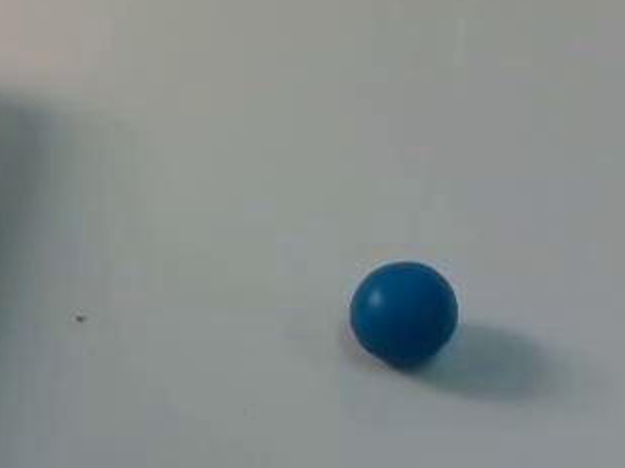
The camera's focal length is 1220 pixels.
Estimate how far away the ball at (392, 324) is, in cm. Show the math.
Real size ≈ 4.4 cm
Edge pixels: (366, 352), (442, 275)
Size in the image = √((442 - 366)² + (352 - 275)²) = 108 px
Depth = focal length × real size / size in the image = 1220 × 4.4 / 108 = 49.7 cm
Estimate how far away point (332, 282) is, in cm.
54.9
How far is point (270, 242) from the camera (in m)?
0.566
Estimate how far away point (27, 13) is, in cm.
68.8
